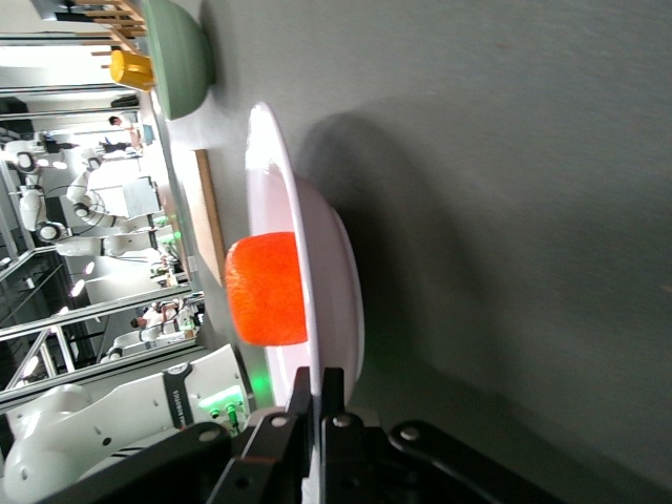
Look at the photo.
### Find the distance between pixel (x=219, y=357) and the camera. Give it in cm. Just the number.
82.3

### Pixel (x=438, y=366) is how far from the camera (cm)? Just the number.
17.2

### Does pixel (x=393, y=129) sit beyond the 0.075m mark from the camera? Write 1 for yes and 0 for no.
1

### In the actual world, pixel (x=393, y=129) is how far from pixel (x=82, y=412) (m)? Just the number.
0.788

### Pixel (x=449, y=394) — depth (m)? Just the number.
0.168

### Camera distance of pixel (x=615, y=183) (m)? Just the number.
0.094

